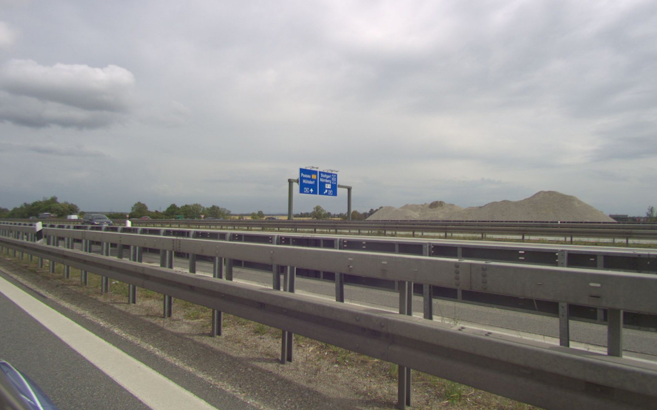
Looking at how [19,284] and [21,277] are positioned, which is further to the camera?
[21,277]

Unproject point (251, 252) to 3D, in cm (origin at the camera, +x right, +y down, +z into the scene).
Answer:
(-303, 182, 1445)

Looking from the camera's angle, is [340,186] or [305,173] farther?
[340,186]

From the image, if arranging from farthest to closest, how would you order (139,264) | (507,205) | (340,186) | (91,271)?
1. (507,205)
2. (340,186)
3. (139,264)
4. (91,271)

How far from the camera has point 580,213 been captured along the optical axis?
2693 inches

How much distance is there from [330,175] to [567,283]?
56.7 m

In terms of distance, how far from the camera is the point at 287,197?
5620 centimetres

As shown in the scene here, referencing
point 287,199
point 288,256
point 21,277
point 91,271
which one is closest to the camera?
point 21,277

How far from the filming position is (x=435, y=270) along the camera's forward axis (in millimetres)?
9541

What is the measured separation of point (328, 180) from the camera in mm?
63210

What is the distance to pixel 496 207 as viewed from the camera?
78825 millimetres

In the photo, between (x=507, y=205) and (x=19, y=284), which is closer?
(x=19, y=284)

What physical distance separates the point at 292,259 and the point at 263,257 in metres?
1.43

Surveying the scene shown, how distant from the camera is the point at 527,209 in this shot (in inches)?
2940

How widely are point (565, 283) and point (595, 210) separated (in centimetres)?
7614

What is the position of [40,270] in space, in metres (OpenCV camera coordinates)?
(-8.16, 1.81, 10.35)

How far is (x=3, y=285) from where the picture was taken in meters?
7.78

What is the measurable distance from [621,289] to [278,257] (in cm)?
905

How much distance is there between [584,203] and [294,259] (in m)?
77.5

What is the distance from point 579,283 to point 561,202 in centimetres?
7594

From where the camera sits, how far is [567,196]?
2869 inches

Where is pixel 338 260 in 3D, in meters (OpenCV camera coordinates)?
(0.29, 1.68, 11.43)

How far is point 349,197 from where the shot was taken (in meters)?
68.5
